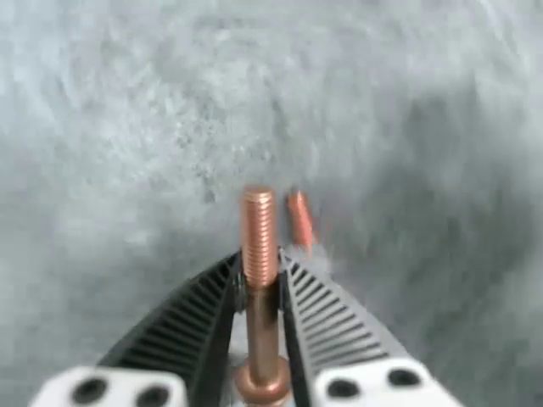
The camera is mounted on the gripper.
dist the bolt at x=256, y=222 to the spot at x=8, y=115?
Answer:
151mm.
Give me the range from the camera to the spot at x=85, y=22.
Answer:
175mm.
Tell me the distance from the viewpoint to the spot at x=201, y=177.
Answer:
181mm.
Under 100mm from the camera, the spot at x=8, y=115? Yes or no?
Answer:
No.
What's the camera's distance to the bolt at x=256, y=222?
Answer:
108mm.
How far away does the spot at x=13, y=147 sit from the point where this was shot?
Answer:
186mm.
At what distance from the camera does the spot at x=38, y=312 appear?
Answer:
198mm.
